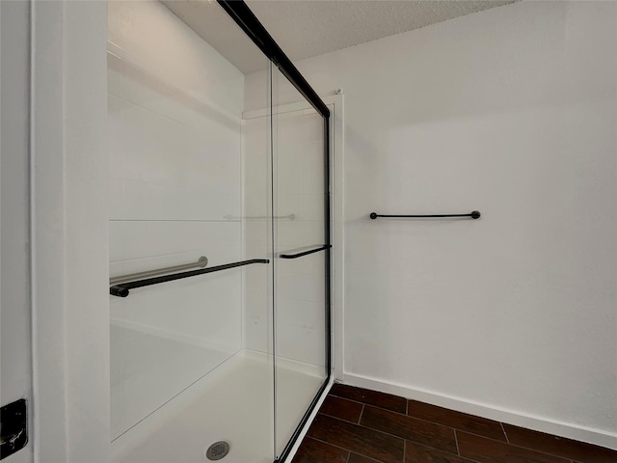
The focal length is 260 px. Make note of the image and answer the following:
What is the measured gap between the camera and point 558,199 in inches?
48.9

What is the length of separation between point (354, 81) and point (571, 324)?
5.54 ft

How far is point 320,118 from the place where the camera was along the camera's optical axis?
5.36ft

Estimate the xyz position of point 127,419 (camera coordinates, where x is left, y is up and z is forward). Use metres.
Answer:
(0.79, -0.81, 1.15)

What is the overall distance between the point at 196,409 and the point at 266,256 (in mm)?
880

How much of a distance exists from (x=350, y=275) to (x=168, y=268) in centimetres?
102

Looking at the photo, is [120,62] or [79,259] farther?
[120,62]

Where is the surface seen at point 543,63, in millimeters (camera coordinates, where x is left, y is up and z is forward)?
(-1121, 804, 1262)

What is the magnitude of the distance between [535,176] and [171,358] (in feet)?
6.67

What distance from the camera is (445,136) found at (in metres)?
1.42

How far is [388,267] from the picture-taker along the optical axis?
1557 millimetres

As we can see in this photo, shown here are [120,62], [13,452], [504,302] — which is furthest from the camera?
[504,302]

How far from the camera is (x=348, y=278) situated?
5.42 feet

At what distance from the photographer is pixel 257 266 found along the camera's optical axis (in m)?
1.55

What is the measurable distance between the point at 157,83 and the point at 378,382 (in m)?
2.02

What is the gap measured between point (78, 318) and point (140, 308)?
1.04 metres

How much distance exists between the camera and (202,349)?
1550 millimetres

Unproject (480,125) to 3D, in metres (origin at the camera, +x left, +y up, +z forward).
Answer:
(-0.89, 0.54, 1.36)

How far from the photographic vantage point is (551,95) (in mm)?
1247

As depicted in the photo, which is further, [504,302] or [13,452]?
[504,302]

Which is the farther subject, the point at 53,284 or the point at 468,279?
the point at 468,279

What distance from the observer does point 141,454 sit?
1112 millimetres

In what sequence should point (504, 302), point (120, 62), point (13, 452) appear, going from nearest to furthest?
point (13, 452)
point (120, 62)
point (504, 302)
